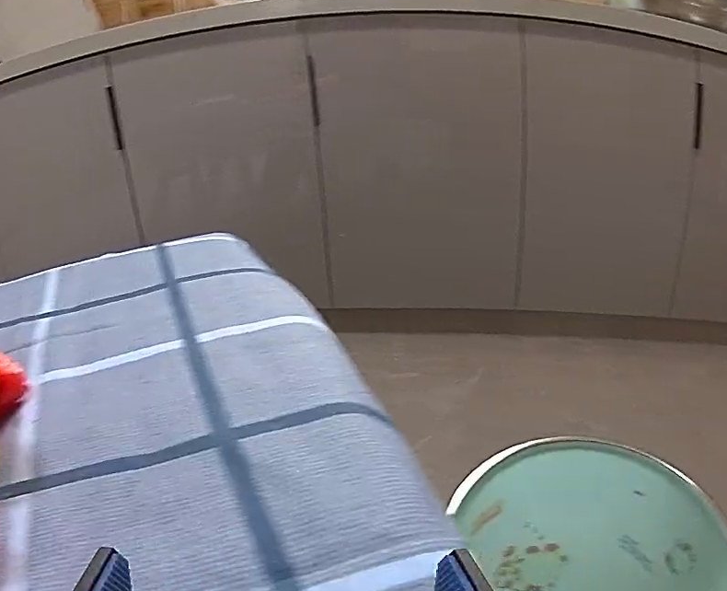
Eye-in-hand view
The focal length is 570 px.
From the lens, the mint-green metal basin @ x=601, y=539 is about 41.3 centimeters away.
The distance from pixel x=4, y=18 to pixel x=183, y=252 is 171.2 centimeters.
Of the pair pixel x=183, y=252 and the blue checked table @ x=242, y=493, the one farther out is pixel x=183, y=252.
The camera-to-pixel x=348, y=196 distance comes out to 119.8 centimeters.
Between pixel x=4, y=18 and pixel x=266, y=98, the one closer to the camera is pixel x=266, y=98.
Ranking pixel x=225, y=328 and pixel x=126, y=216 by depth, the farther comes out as pixel x=126, y=216.
